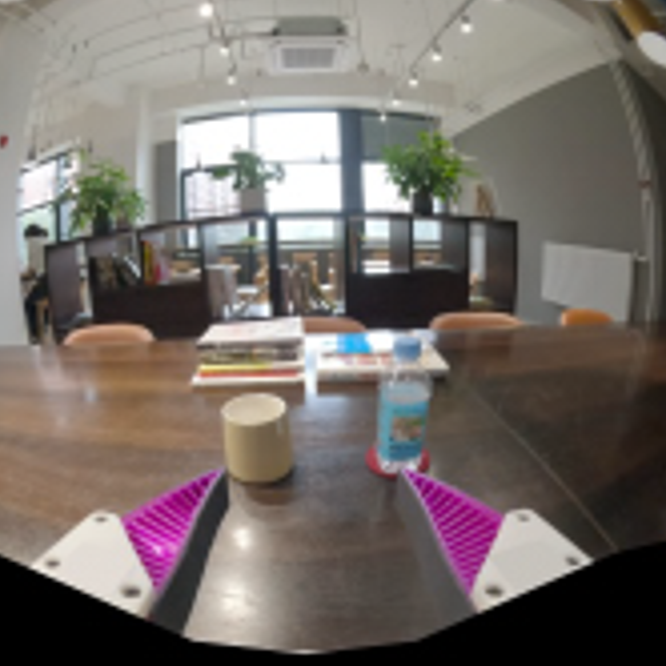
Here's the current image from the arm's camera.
<question>I want to know how far pixel (150, 142) is from the camera.
a. 3.3 m
b. 5.2 m
c. 2.1 m
d. 8.2 m</question>
<answer>b</answer>
<question>Pixel (122, 246) is how far from the camera?
a. 4.1 m
b. 2.0 m</question>
<answer>b</answer>
<question>I'm trying to tell which is farther from the camera, pixel (290, 170) or pixel (483, 142).
a. pixel (290, 170)
b. pixel (483, 142)</question>
<answer>a</answer>
<question>the depth at pixel (266, 318)?
a. 1.0 m
b. 1.8 m</question>
<answer>b</answer>
<question>Estimate how far from the lens pixel (379, 86) is.
a. 9.3 m
b. 30.0 m
c. 5.2 m
d. 16.7 m</question>
<answer>c</answer>
<question>At what distance from the camera does pixel (322, 90) appear?
a. 5.1 m
b. 9.7 m</question>
<answer>a</answer>
